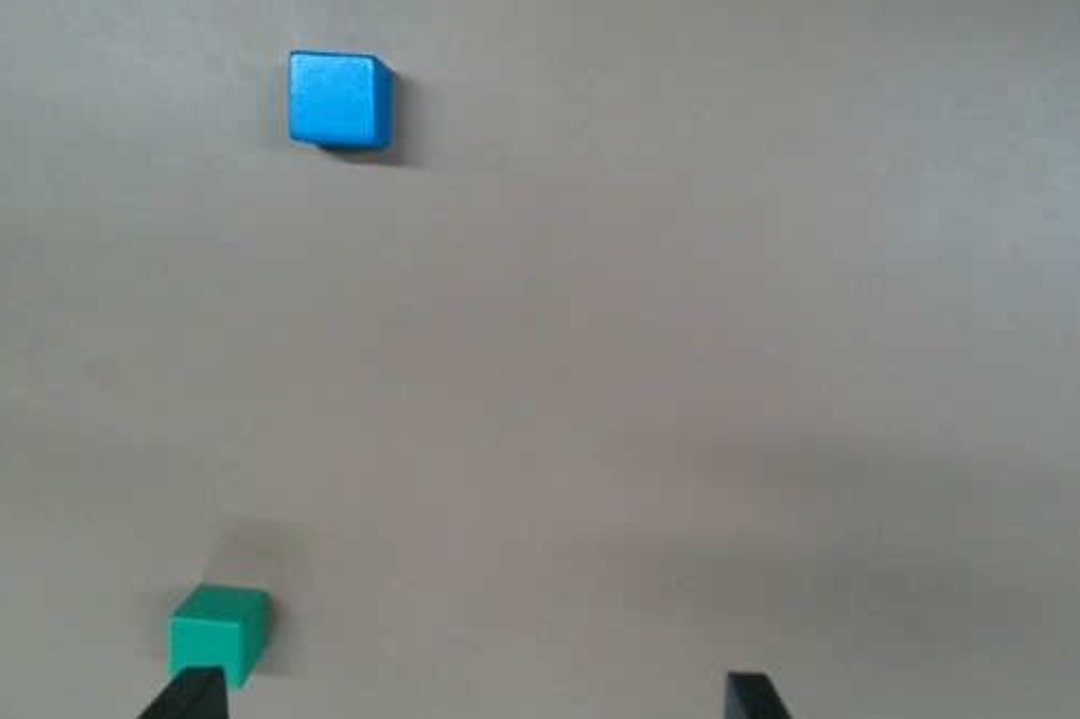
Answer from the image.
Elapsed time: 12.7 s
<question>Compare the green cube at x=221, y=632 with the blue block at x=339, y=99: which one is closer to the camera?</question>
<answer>The blue block.</answer>
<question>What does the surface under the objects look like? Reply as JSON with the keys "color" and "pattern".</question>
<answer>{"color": "grayish beige", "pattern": "plain"}</answer>
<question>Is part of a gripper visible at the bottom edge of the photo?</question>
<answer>Yes, two dark gripper tips are visible at the bottom edge.</answer>
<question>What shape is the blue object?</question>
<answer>The blue object is shaped like a cube.</answer>
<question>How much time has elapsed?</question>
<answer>The elapsed time is 12.7 seconds.</answer>
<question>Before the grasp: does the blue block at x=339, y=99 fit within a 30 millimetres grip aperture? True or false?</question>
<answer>False.</answer>
